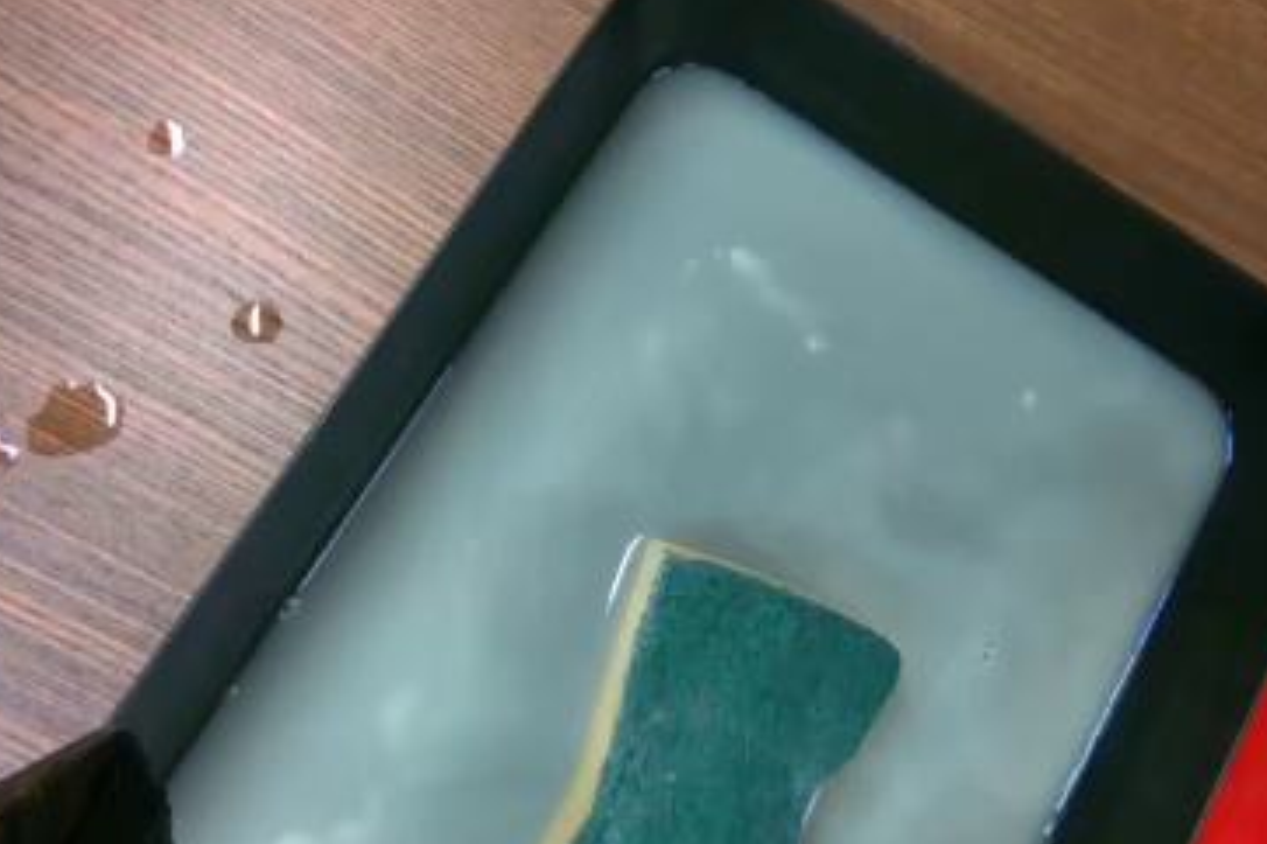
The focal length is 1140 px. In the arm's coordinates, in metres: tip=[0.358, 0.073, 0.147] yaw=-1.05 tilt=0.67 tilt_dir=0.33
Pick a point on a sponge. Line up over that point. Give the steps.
Sponge: pixel (750, 681)
Where the gripper would land: (626, 691)
Error right in the image ≈ 0.024 m
Error up in the image ≈ 0.002 m
Image right, in the arm's axes = (cos(yaw), sin(yaw)) = (cos(-1.05), sin(-1.05)) = (0.498, -0.867)
Image up, in the arm's axes = (-sin(yaw), cos(yaw)) = (0.867, 0.498)
Move = error right × image right + error up × image up = 0.024 × (0.498, -0.867) + 0.002 × (0.867, 0.498) = (0.014, -0.020) m
New position = tip + move = (0.358, 0.073) + (0.014, -0.020) = (0.372, 0.053) m
Length of the move = √(0.014² + (-0.020)²) = 0.024 m
Lined up already (within 0.02 m)? 0.024 ≥ 0.02, so no
